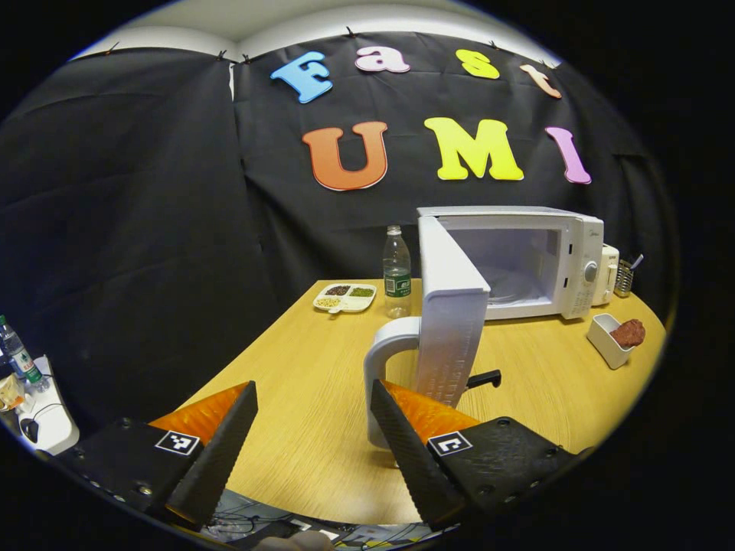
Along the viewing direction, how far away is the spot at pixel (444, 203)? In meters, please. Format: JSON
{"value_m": 0.773}

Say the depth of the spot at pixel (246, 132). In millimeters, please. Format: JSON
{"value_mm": 713}

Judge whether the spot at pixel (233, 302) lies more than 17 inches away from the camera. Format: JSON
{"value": true}

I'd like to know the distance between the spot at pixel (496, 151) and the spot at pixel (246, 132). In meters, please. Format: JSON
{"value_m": 0.944}

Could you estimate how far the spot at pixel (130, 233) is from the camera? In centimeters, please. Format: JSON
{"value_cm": 46.5}

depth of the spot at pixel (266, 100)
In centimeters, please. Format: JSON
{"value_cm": 67.3}

